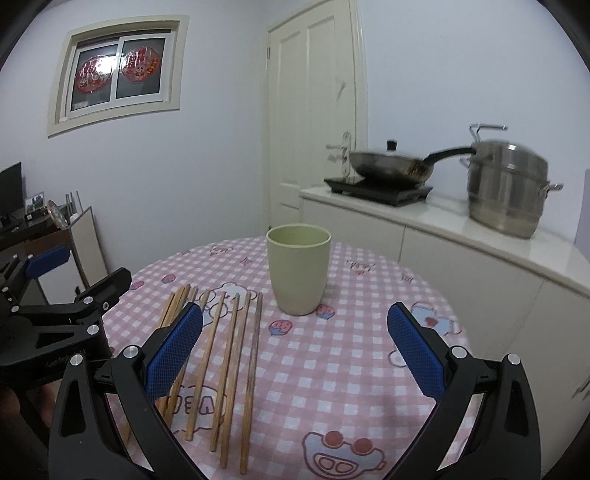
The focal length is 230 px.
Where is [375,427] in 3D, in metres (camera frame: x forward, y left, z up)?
(0.135, -0.069, -0.157)

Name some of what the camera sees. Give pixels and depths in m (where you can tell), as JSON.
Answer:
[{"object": "wok", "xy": [387, 164], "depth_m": 0.621}, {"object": "closed white door", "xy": [313, 111], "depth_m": 1.217}, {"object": "white counter", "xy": [461, 222], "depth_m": 0.475}, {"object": "cloth", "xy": [332, 369], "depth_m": 0.203}, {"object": "cup", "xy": [298, 268], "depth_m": 0.253}, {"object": "steel steamer pot", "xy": [505, 188]}]

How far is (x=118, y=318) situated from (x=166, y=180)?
1.371 metres

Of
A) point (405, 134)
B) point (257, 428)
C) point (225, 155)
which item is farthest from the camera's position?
point (225, 155)

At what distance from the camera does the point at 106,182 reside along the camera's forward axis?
1.080 m

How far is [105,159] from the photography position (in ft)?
3.383

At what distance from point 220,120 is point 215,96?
0.200m

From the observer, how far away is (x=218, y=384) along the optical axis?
0.584 ft

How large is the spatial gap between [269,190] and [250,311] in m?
1.582

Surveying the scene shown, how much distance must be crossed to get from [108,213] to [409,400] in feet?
5.573

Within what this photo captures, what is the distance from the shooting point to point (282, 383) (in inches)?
7.41

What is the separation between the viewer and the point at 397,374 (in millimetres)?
187

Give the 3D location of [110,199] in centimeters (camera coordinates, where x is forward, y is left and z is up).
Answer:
(113.1, 121.0, 27.4)

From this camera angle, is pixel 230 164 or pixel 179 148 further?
pixel 230 164

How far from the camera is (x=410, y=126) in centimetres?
81.6

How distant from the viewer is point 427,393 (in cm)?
6.0

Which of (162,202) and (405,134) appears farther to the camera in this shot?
(162,202)

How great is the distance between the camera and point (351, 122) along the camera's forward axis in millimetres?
1043
